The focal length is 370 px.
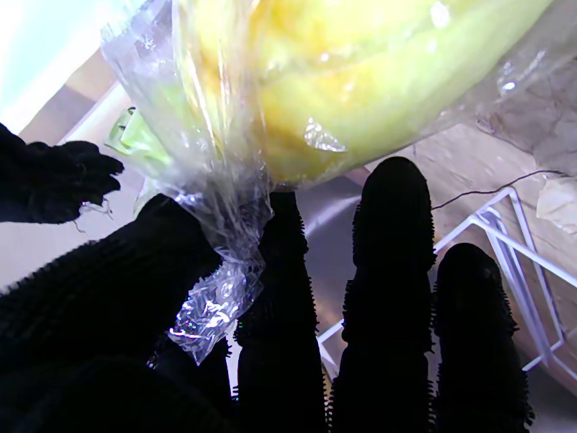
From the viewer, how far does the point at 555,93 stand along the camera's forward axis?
5.75 inches

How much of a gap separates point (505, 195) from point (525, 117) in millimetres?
78

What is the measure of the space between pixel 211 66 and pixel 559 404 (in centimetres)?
48.6

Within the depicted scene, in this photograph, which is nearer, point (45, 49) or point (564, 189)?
point (564, 189)

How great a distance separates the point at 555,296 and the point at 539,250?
0.079 meters

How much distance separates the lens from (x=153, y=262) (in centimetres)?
7.0

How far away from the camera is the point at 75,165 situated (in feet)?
0.769

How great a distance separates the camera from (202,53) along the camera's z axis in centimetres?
8.9

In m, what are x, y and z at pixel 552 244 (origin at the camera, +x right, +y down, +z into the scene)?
(0.172, 0.018, 0.235)

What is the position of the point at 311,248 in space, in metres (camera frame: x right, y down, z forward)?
(0.035, 0.049, 0.557)

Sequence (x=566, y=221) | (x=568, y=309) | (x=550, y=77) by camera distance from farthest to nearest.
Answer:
(x=568, y=309), (x=566, y=221), (x=550, y=77)

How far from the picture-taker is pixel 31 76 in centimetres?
92.9

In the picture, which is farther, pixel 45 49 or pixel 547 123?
pixel 45 49

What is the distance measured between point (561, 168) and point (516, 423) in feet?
0.429

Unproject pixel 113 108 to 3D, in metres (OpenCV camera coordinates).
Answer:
(-0.422, -0.260, 0.902)

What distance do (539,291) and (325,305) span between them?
268 mm

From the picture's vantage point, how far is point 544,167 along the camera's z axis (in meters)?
0.184

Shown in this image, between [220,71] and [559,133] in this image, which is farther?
[559,133]

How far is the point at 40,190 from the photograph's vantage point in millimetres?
215

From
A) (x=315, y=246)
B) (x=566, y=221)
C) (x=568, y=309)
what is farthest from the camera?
(x=315, y=246)

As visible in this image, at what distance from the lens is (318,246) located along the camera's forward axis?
1.817 ft

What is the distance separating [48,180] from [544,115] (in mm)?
263

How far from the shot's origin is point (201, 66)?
3.53 inches
